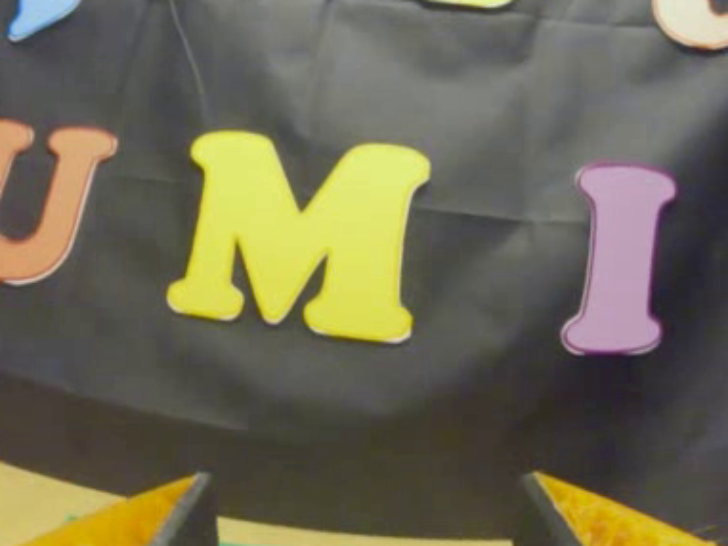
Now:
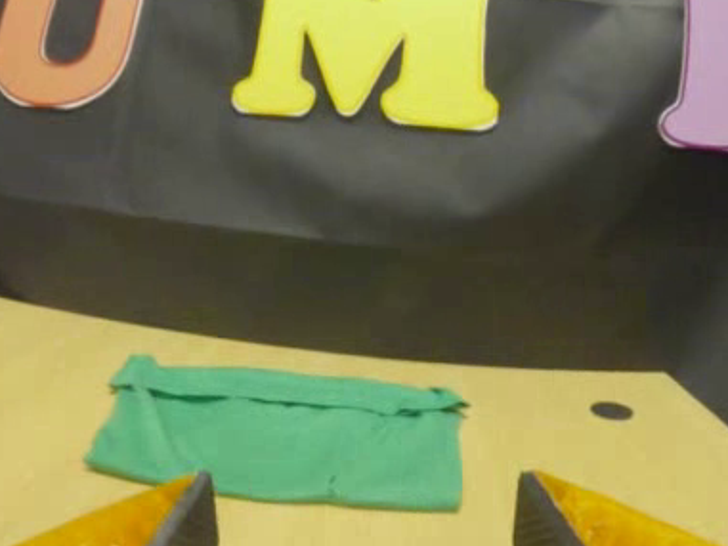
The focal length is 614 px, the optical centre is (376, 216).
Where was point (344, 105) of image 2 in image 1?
[270, 313]
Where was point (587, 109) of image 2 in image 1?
[494, 322]
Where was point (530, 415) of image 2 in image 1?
out of view
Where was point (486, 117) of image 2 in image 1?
[400, 330]
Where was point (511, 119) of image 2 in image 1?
[422, 332]
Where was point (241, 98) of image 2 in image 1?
[176, 297]
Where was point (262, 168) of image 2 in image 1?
[193, 363]
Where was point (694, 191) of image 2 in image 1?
[600, 383]
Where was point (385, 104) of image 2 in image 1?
[307, 314]
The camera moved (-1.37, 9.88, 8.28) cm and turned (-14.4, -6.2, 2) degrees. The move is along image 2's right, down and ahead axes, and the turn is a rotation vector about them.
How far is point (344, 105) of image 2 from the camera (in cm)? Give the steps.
Same point in image 1: (270, 313)
Lens distortion: too large to triangulate
Depth by eye ≈ 76.6 cm
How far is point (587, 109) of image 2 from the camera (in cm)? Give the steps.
Same point in image 1: (494, 322)
Lens distortion: too large to triangulate
Depth by eye ≈ 71.4 cm
